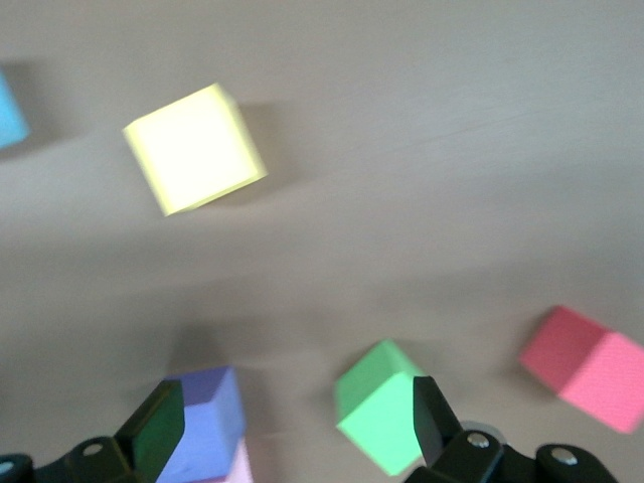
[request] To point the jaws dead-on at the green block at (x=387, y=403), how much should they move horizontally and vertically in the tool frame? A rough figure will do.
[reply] Shift 6 centimeters to the right and 7 centimeters down.
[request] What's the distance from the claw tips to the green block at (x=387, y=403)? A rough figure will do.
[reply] It's 14 centimeters.
